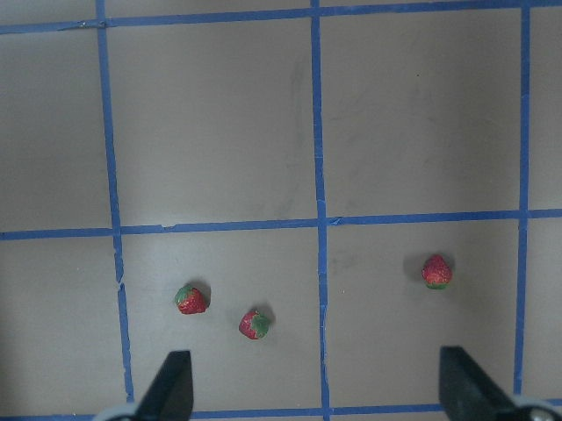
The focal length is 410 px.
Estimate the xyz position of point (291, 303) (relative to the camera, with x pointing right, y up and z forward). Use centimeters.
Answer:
(1.2, -11.0, 49.2)

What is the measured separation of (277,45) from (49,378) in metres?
0.488

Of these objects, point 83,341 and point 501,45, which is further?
point 83,341

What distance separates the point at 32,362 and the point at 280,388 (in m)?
0.309

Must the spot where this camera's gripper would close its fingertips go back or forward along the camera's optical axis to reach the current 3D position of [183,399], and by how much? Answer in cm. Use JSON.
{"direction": "back", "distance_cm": 2.6}

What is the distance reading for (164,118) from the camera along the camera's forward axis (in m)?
0.468

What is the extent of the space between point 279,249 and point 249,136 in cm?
13.7

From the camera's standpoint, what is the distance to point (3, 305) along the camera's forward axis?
1.618 feet

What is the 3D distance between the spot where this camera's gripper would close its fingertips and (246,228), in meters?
0.329

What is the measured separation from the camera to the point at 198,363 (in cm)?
50.1

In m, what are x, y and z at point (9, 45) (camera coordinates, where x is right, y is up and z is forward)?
(-0.310, 0.190, 0.460)

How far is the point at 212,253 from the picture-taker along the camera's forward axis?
486 mm

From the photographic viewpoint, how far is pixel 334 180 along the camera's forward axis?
47.5 centimetres

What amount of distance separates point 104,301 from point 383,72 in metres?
0.425

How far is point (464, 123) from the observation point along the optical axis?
467 mm

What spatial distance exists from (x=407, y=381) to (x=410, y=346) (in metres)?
0.045

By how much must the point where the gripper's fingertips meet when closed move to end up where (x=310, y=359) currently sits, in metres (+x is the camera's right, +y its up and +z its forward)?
(0.022, -0.123, 0.339)

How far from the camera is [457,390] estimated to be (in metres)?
0.130

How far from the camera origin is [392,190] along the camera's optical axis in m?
0.476

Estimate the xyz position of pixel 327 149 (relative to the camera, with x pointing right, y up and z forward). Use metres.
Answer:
(0.053, 0.072, 0.471)

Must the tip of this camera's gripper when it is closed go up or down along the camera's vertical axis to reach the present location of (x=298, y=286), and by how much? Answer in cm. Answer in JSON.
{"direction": "down", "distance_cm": 3.2}

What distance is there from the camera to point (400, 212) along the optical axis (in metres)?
0.479

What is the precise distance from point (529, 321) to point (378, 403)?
0.209 m
